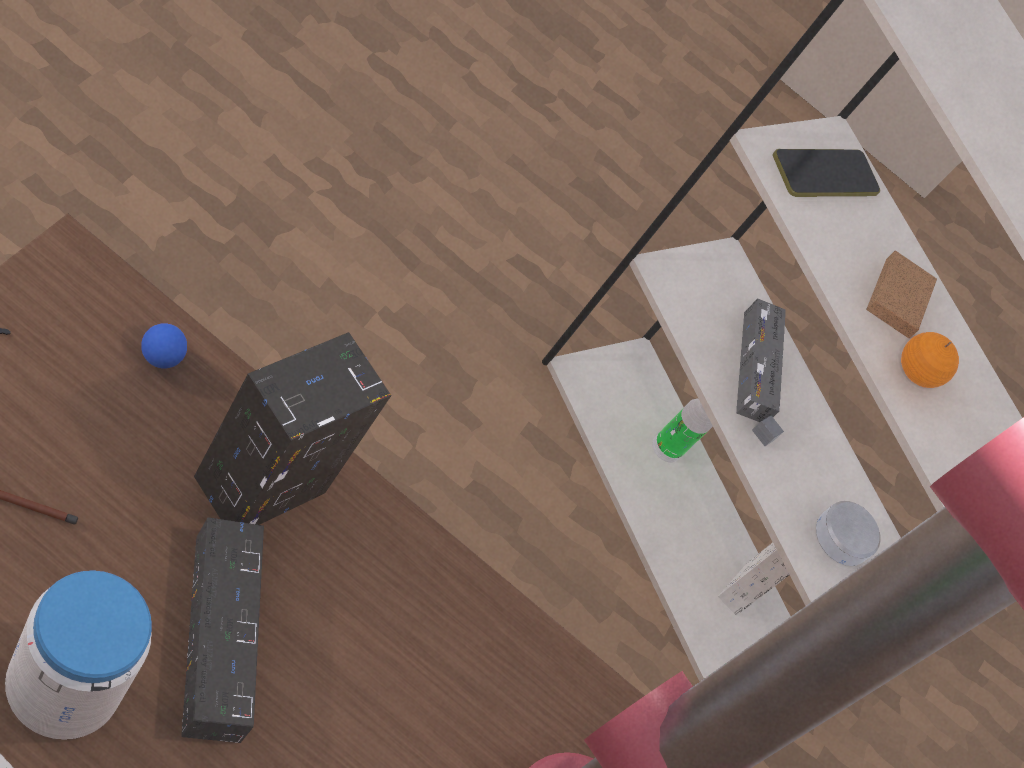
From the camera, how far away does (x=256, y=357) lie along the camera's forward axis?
233.8 cm

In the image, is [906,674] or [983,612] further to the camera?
[906,674]

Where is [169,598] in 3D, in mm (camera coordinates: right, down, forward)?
(-283, 177, 1326)

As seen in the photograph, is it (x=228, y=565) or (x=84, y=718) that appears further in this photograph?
(x=228, y=565)

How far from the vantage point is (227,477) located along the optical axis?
1.34 metres

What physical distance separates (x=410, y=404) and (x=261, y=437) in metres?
1.14

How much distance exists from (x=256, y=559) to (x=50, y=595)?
8.51 inches

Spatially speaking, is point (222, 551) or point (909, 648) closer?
point (909, 648)

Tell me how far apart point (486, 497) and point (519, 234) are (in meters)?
0.51

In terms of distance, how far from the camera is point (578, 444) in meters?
2.49

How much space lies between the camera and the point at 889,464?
273.1cm

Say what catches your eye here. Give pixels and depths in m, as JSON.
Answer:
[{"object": "ball", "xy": [164, 345], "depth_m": 1.401}]

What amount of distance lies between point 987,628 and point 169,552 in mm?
1691

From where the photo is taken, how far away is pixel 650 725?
116.8 centimetres

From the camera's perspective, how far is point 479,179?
268.6 centimetres

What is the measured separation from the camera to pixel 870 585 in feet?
3.31

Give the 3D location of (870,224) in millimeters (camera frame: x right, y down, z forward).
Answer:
(467, -208, 2093)

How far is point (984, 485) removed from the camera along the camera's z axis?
0.92 meters
